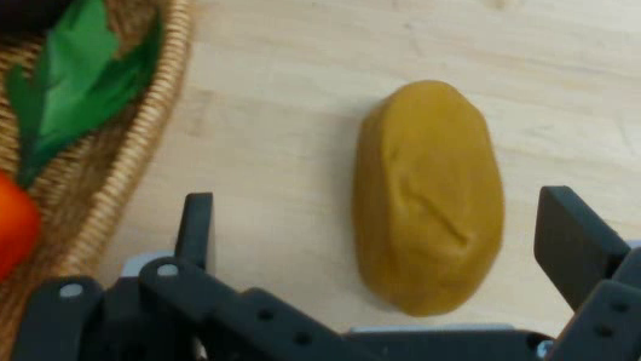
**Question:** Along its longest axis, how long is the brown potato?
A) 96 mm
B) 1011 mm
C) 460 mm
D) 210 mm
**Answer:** A

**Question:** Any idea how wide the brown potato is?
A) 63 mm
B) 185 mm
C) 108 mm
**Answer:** A

